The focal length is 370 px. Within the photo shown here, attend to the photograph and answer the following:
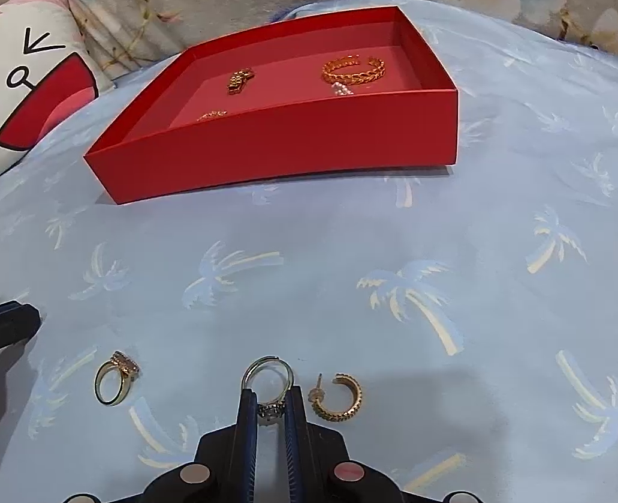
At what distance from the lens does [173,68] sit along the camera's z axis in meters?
0.34

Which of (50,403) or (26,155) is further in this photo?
(26,155)

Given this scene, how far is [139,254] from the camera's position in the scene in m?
0.20

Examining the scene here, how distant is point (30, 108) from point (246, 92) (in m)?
0.35

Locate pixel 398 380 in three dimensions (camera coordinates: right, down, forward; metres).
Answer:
(0.034, 0.046, 0.128)

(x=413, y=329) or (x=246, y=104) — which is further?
(x=246, y=104)

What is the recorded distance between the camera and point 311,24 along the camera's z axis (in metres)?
0.35

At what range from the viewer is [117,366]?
0.14m

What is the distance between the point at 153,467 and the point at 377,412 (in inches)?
3.40

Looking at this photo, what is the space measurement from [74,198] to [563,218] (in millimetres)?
368

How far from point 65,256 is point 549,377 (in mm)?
288

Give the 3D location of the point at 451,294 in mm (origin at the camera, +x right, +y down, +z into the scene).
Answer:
(63, 17, 154)

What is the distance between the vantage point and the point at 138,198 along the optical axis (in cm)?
24.8

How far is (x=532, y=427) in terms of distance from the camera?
0.346ft

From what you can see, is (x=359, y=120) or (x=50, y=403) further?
(x=359, y=120)

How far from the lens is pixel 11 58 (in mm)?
369

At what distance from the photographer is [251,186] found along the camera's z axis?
0.23 meters
